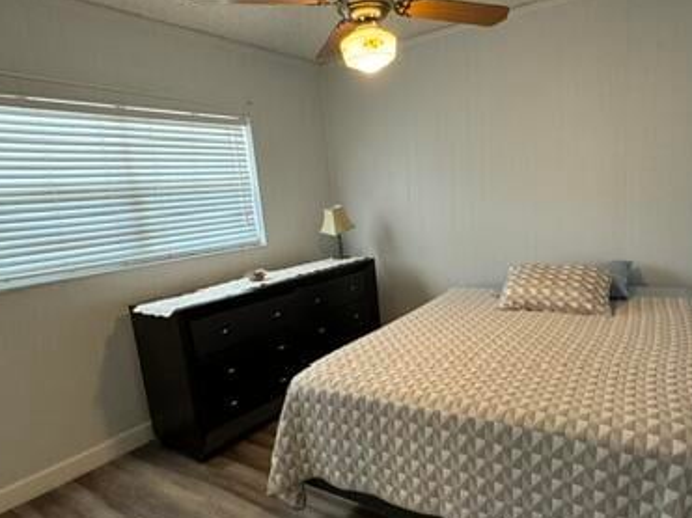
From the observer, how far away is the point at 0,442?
2.38 meters

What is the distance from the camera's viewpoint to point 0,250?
2424 millimetres

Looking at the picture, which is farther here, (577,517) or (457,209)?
(457,209)

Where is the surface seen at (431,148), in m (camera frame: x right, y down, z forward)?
(0.65, -0.80, 3.58)

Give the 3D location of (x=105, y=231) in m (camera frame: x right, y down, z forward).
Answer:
(-1.30, -0.13, 2.80)

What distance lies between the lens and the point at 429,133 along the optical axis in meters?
3.57

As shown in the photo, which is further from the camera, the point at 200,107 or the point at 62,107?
the point at 200,107

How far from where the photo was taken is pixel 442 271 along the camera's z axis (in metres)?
3.68

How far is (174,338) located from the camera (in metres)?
2.57

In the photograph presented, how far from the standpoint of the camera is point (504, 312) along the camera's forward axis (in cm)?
262

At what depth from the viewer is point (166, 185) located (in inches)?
122

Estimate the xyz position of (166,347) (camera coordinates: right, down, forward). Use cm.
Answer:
(-93, 48, 264)

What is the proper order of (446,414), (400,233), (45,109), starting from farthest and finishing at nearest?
(400,233) > (45,109) > (446,414)

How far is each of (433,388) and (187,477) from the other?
1519 mm

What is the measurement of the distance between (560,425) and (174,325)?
6.31 feet

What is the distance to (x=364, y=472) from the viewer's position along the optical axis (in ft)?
5.69

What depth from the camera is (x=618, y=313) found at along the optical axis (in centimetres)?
240

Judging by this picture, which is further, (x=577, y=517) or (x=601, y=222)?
(x=601, y=222)

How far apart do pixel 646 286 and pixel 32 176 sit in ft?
11.2

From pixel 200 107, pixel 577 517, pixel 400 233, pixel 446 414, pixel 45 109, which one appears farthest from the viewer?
pixel 400 233

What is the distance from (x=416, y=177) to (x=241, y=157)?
4.18 ft

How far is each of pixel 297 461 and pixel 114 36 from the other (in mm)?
2450

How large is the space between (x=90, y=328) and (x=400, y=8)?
2.21 m
